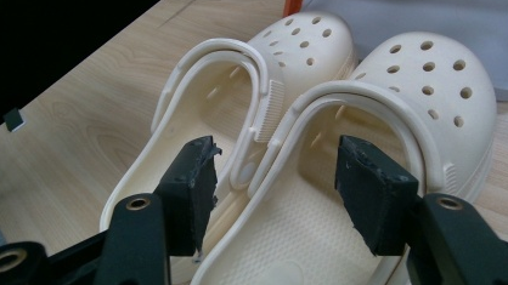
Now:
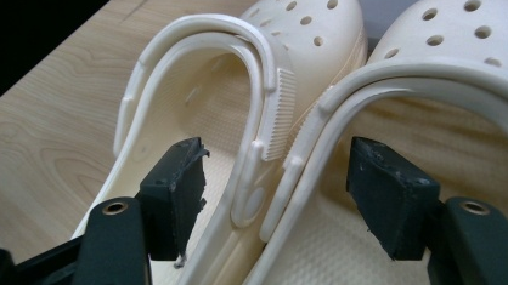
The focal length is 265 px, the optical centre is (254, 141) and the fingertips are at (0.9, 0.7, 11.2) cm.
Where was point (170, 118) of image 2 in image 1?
[194, 109]
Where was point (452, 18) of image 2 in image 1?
[410, 54]
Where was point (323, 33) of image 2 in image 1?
[315, 55]
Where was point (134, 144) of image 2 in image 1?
[165, 127]
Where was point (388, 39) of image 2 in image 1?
[363, 64]
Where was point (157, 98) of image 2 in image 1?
[186, 93]
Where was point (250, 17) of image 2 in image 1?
[263, 37]
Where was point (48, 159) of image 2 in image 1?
[92, 134]
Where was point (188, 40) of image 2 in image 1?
[213, 54]
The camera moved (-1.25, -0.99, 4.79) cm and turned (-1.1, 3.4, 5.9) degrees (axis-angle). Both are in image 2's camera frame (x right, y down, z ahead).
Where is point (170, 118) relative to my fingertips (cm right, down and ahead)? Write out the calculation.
In image 1: (194, 109)
Lens distortion: small
Without the rotation = (194, 109) rotated by (1.1, -3.4, -5.9) degrees = (174, 111)
Shift in y = 111 - 118 = -7 px, too small to triangulate
Depth by eye ~ 16.6 cm
Right of the camera = (x - centre x) * depth / focal length = (170 - 254) * 16.6 / 265 = -5.3 cm
Down from the camera = (y - centre y) * depth / focal length = (118 - 141) * 16.6 / 265 = -1.4 cm
From the fingertips = (right, down, depth) - fingertips = (-5.3, -1.4, 16.6) - (0.9, 0.7, 11.2) = (-6.2, -2.1, 5.4) cm
Is that point where the fingertips would close? no
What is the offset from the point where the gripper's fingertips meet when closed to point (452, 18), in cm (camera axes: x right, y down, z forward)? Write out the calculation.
In image 1: (410, 54)
Lens distortion: small
Without the rotation = (410, 54) rotated by (1.1, -3.4, -5.9) degrees = (381, 37)
Shift in x = 381 - 452 = -71 px
Pixels from centre = 381 - 254 = 127 px
Depth = (focal length * move right - pixels from centre * move ahead) / shift = (265 * (-1.25) - 127 * 4.79) / (-71) = (-331.25 - 608.33) / (-71) = -939.58 / (-71) = 13.2 cm
Right of the camera ~ 10.0 cm
Down from the camera ~ -6.2 cm
From the fingertips = (right, down, depth) - fingertips = (10.0, -6.2, 13.2) - (0.9, 0.7, 11.2) = (9.1, -6.9, 2.0) cm
Is that point where the fingertips would close? no
